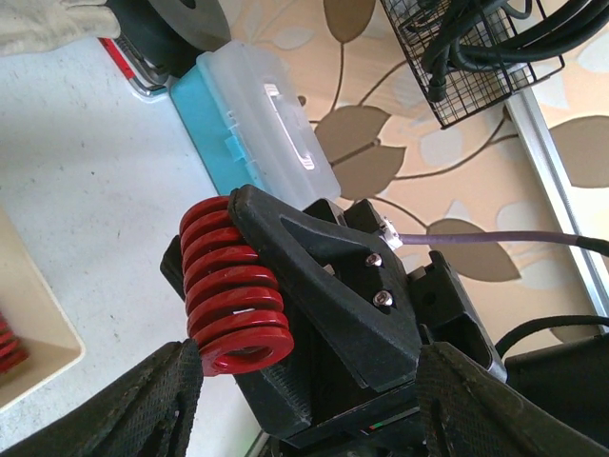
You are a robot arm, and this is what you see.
The depth of pixel (188, 229) is 5 inches.
The photo places pixel (424, 315) at a depth of 6 inches.
The camera is separated from pixel (218, 42) by 22 inches.
Between pixel (240, 131) and pixel (258, 344), the more distant from the lens is pixel (240, 131).
The distance from the camera to pixel (520, 129) is 19 inches.
The z-distance from the camera to pixel (140, 124) is 18 inches.
